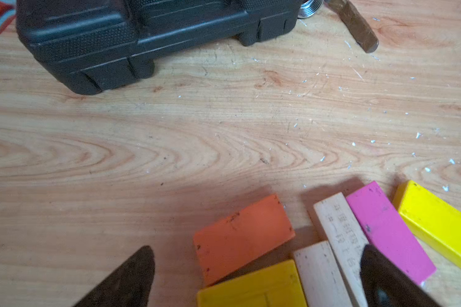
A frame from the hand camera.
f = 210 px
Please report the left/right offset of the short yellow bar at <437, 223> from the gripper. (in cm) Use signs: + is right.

12.5

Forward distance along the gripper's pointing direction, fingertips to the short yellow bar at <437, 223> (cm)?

4.1

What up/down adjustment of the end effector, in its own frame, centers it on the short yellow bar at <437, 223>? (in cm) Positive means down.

2.7

